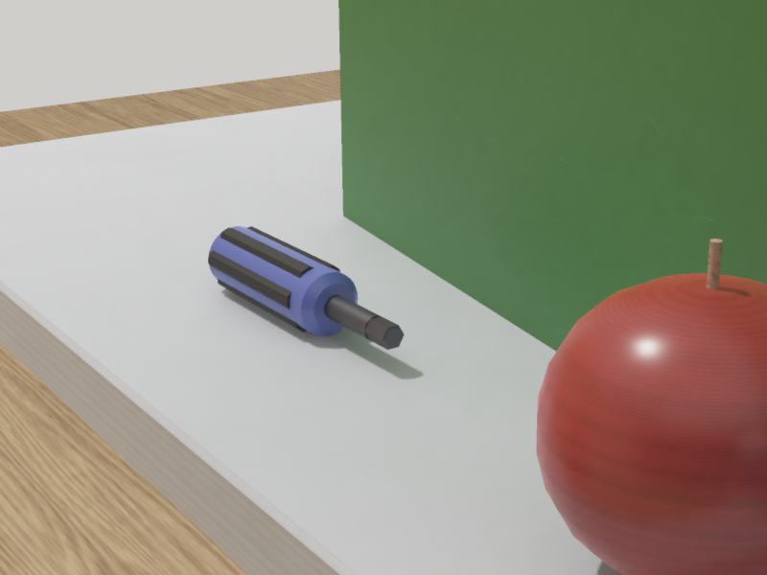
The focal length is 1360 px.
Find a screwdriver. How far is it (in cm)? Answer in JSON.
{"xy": [294, 286], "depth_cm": 44.0}
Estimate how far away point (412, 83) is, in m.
0.499
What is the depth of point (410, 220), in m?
0.518
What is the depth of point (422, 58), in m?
0.488
